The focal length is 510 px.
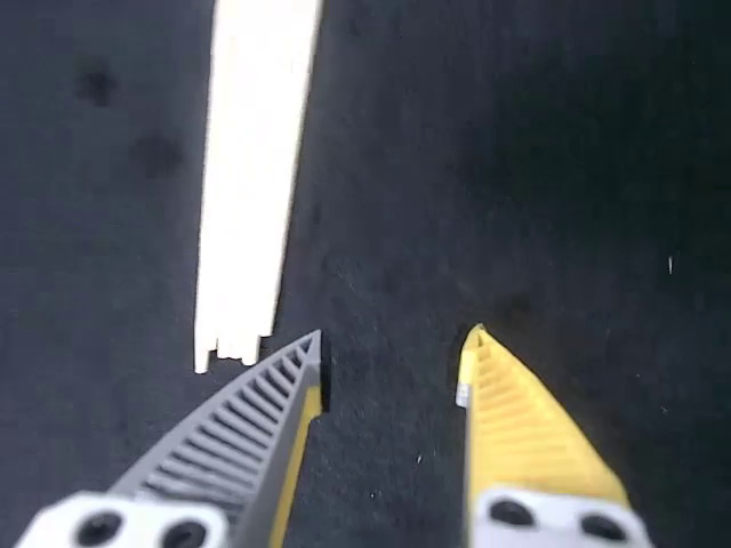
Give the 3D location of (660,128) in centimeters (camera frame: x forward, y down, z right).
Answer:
(17.5, -5.0, 10.0)

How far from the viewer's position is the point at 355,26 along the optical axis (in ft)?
0.60

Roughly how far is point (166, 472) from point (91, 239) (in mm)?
167

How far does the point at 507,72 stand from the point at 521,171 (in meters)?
0.03

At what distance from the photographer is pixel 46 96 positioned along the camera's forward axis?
0.681 ft

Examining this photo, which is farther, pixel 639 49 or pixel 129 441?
pixel 129 441

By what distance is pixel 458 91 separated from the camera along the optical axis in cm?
18.3

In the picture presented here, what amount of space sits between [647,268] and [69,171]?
22.8 cm

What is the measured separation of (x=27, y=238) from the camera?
22.6 centimetres

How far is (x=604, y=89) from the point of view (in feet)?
0.57

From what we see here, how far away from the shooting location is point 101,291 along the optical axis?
0.23 m

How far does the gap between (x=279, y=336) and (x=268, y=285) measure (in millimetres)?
22

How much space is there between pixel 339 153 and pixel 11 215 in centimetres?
14.7

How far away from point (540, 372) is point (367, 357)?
68mm

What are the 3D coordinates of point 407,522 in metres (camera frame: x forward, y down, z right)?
(0.226, 0.107, 0.018)

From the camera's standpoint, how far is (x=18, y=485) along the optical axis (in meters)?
0.26

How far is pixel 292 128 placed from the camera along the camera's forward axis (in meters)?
0.20

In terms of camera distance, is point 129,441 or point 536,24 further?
point 129,441

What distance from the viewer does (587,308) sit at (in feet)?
0.63

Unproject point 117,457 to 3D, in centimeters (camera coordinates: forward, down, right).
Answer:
(24.4, 8.5, -11.7)
